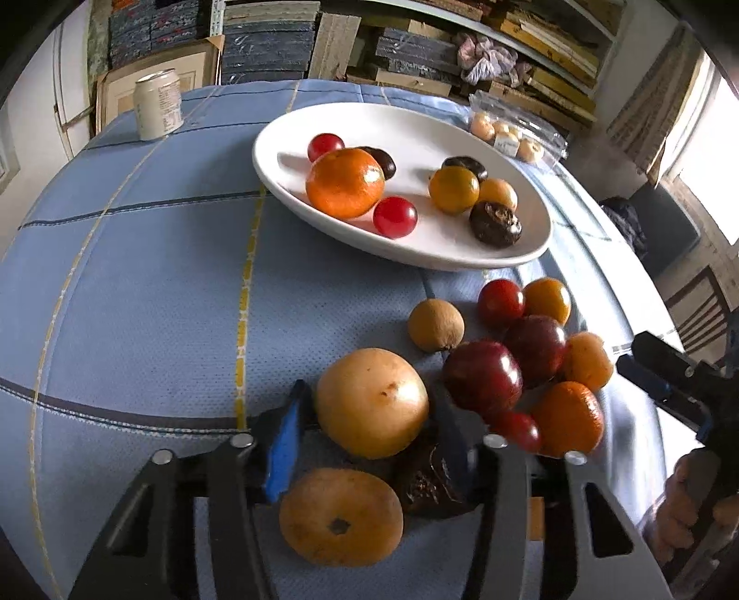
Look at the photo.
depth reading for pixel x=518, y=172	10in
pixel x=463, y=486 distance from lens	3in
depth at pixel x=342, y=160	6in
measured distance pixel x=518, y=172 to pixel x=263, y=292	11in
